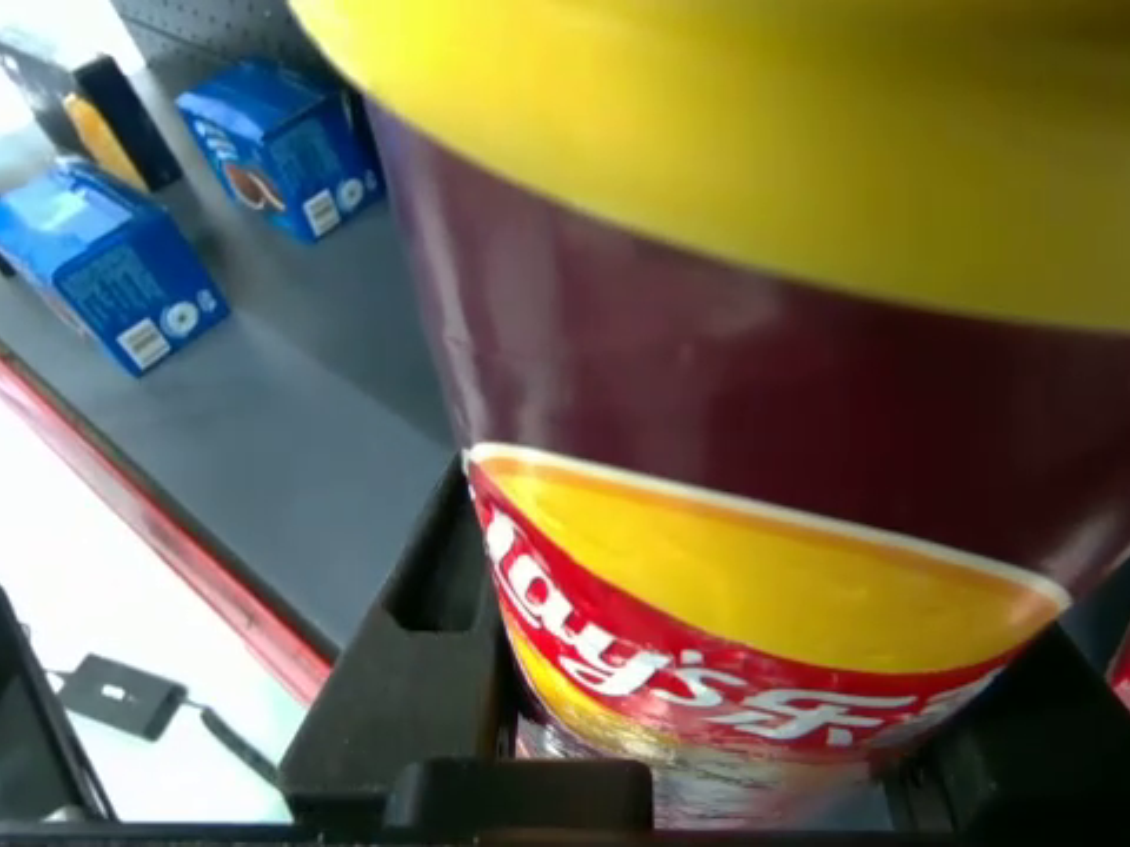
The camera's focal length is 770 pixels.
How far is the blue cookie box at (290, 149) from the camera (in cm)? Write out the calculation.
True size ≈ 14.4 cm
Edges: (239, 65), (337, 225)
Size in pixels = √((337 − 239)² + (225 − 65)²) = 188 px
Depth = focal length × true size / size in pixels = 770 × 14.4 / 188 = 59.0 cm
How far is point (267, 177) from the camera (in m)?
0.567
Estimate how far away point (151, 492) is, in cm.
47.2
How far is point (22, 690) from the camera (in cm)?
45.5
